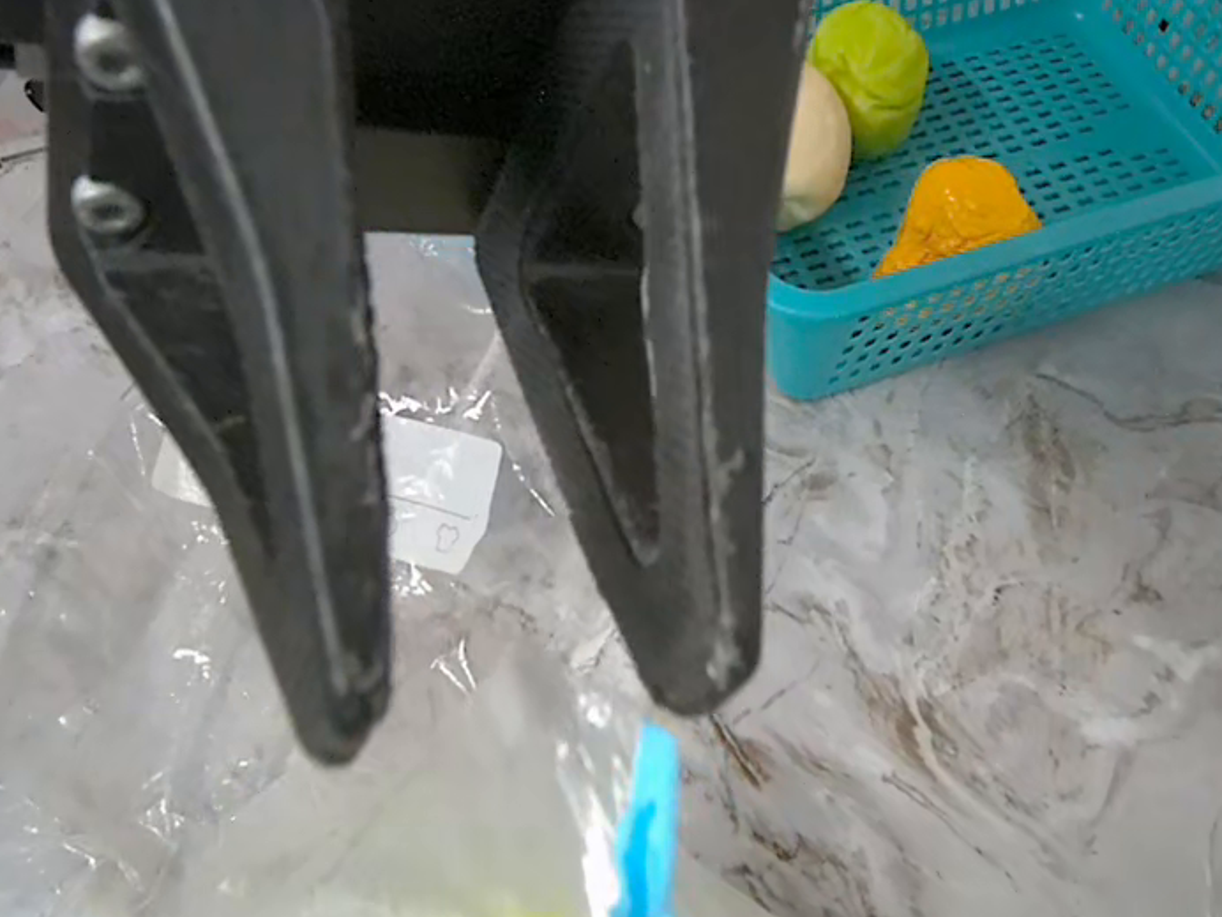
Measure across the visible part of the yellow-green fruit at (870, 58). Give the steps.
True span ≈ 6.9 cm
Edge pixels: (844, 5), (908, 135)
Span in the image = √((908 − 844)² + (135 − 5)²) = 145 px
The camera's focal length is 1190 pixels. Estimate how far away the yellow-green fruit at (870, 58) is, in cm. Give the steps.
Depth = focal length × true span ÷ span in the image = 1190 × 6.9 ÷ 145 = 56.6 cm
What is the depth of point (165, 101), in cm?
9.6
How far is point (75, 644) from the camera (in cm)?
47.0
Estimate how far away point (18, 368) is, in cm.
55.1
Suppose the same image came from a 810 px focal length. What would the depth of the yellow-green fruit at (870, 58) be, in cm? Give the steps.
Depth = focal length × true span ÷ span in the image = 810 × 6.9 ÷ 145 = 38.5 cm
